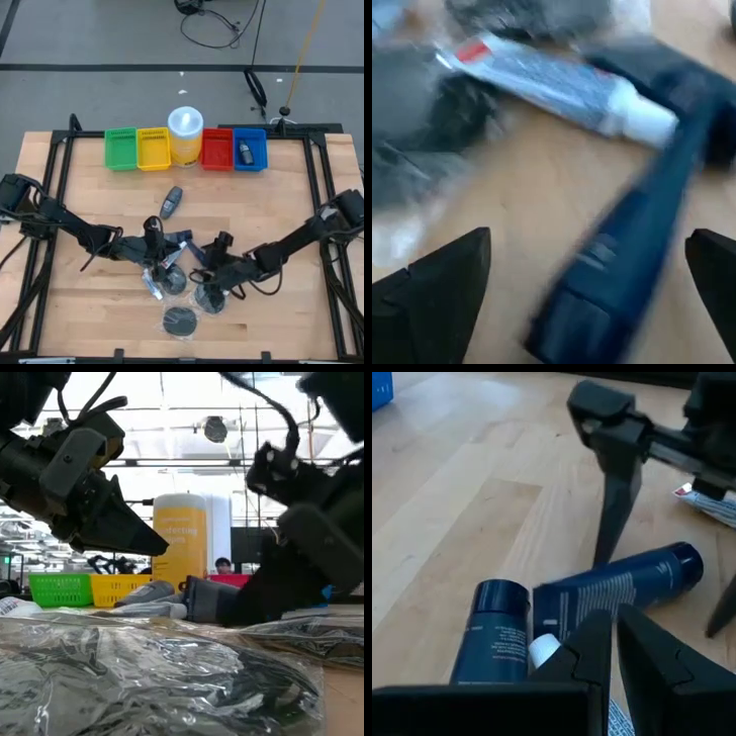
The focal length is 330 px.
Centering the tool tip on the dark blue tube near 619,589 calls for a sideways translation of 9 millimeters right.
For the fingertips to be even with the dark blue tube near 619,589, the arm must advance 54 millimeters.
